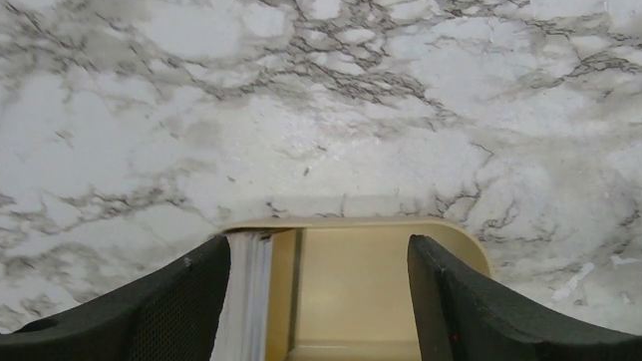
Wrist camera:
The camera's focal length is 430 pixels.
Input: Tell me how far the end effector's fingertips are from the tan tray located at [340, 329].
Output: Looks like 0.177 m.
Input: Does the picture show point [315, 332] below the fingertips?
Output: Yes.
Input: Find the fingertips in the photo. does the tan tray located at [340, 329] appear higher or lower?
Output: The tan tray located at [340, 329] is lower in the photo.
